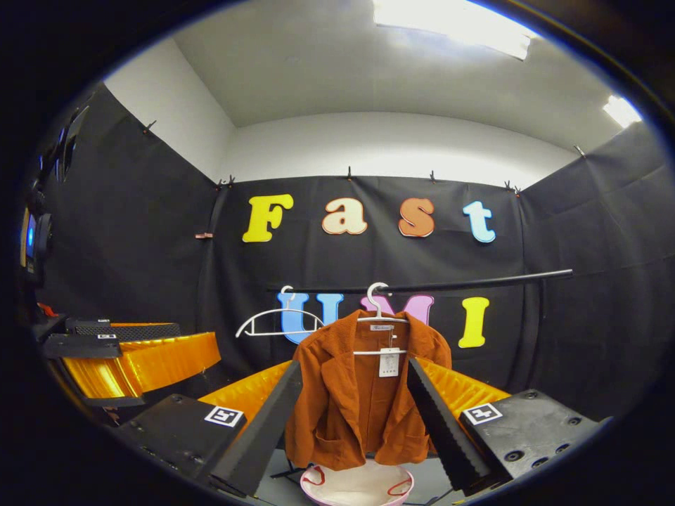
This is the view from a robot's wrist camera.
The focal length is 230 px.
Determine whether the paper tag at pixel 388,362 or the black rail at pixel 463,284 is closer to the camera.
It's the black rail.
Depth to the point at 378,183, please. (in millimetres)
Approximately 1209 mm.
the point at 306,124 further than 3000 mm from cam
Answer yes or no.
No.
